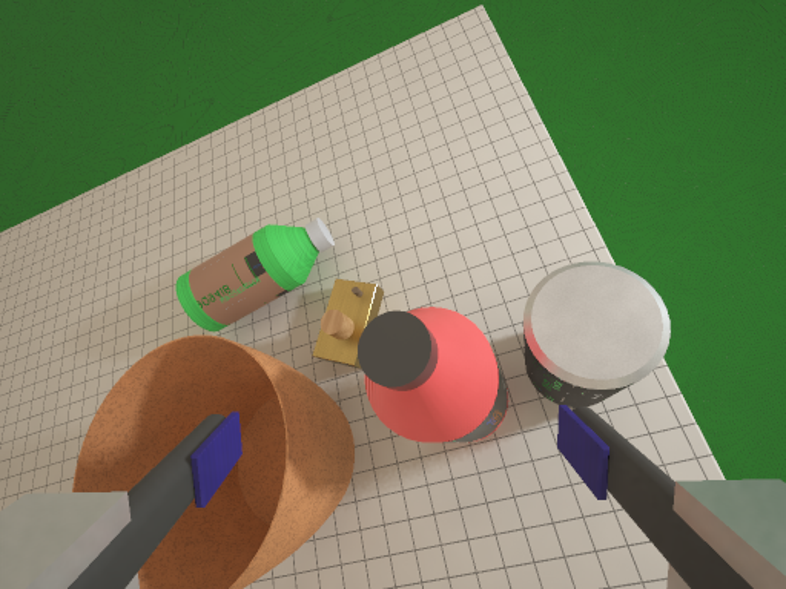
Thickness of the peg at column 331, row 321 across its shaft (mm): 21 millimeters
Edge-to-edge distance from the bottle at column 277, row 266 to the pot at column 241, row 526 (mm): 69 millimeters
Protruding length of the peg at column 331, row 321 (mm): 22 millimeters
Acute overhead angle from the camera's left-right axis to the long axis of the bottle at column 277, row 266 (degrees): 23°
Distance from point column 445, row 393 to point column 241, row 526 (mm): 251 millimeters
